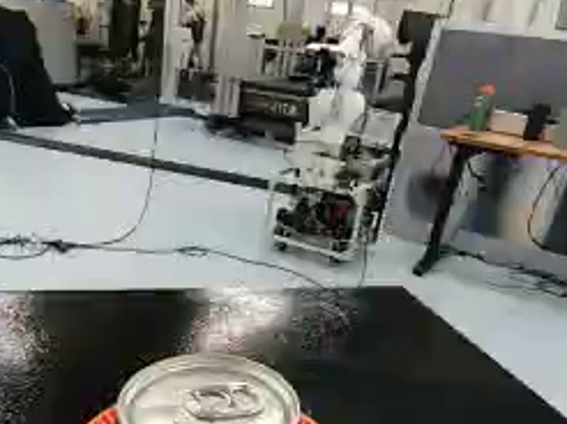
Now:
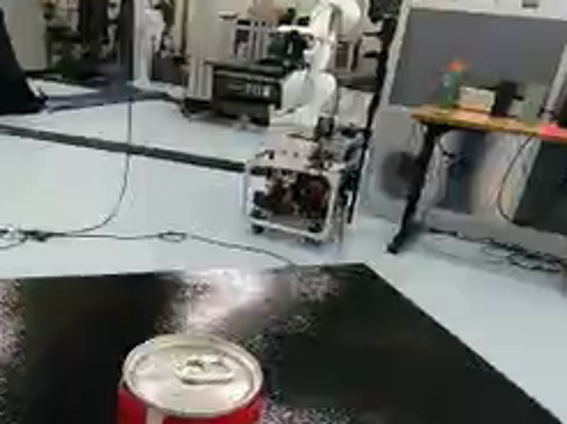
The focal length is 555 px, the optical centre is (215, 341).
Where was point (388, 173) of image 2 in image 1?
[415, 194]
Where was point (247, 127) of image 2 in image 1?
[273, 144]
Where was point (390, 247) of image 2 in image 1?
[416, 269]
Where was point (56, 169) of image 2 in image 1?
[81, 181]
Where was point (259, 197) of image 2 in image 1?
[283, 214]
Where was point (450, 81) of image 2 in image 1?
[482, 103]
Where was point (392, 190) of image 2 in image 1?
[419, 211]
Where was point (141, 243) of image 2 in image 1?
[162, 257]
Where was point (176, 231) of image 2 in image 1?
[198, 246]
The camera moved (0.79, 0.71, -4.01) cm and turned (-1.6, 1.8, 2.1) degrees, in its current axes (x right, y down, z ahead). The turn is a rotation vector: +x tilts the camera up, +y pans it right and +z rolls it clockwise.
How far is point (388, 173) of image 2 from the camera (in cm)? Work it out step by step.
In image 1: (415, 194)
Lens distortion: small
Without the rotation = (415, 194) rotated by (1.6, -1.8, -2.1) degrees = (391, 172)
Parallax in x = 391 - 388 = 3 px, too small to triangulate
Depth by eye ~ 350.9 cm
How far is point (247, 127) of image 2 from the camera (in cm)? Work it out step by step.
In image 1: (273, 144)
Lens distortion: small
Without the rotation = (273, 144) rotated by (1.6, -1.8, -2.1) degrees = (248, 125)
Parallax in y = 125 - 127 = -2 px, too small to triangulate
Depth by eye ~ 576.4 cm
